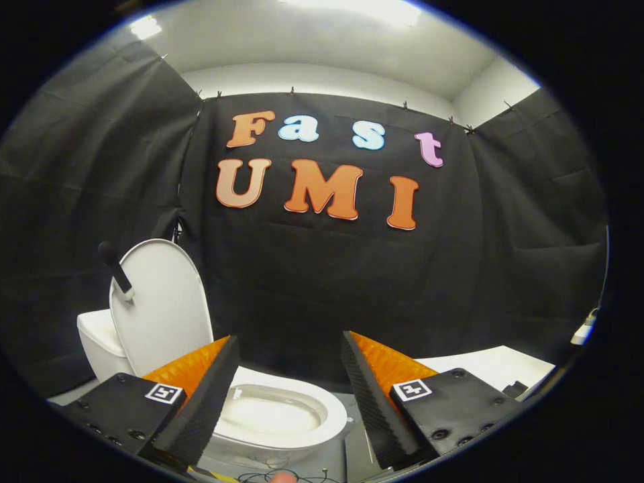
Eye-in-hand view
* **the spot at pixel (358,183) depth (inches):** 41.2
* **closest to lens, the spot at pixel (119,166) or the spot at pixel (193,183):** spot at pixel (119,166)
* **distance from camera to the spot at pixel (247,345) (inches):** 43.8
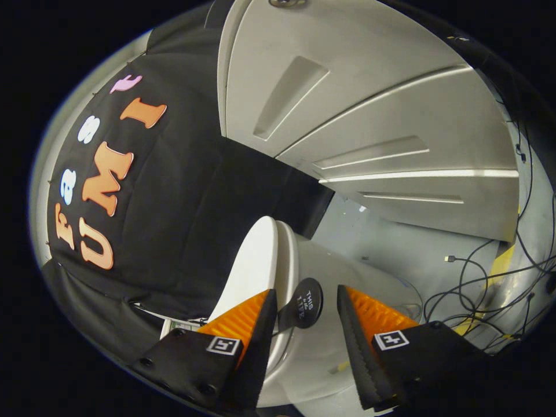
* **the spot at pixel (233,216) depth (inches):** 40.5
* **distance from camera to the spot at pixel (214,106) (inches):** 34.1
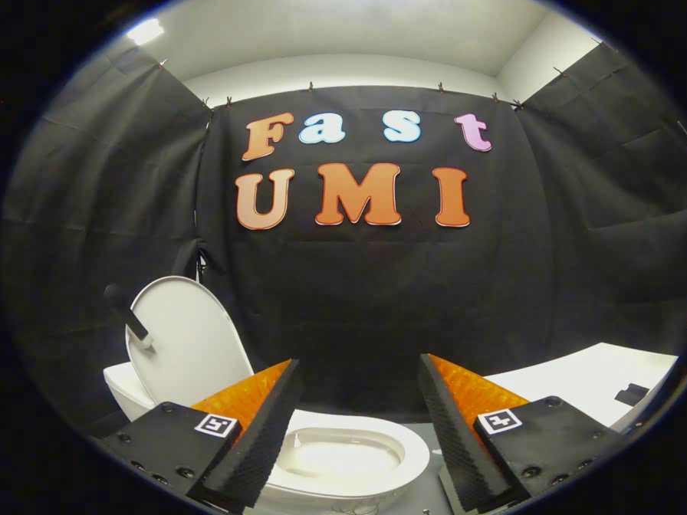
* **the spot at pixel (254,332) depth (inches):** 45.2
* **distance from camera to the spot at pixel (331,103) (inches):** 42.4
